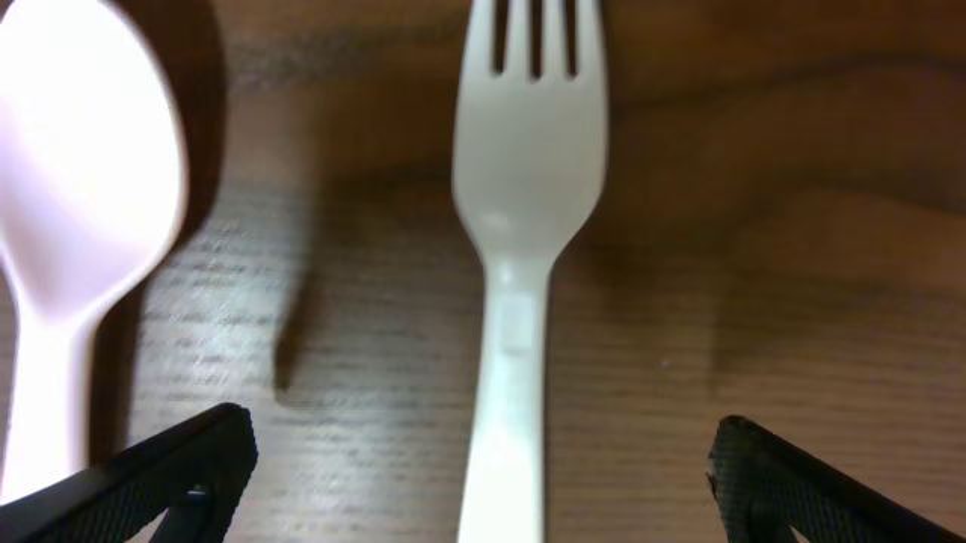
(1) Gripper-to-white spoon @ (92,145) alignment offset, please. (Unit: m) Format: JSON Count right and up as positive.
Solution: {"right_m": -0.067, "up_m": 0.056}
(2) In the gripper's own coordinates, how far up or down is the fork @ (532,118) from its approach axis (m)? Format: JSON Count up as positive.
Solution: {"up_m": 0.059}
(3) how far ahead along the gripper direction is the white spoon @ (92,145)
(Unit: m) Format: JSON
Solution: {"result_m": 0.013}
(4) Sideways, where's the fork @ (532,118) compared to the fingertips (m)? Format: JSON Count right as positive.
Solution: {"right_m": 0.010}
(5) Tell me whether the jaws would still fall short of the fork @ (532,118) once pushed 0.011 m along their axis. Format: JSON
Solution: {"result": true}
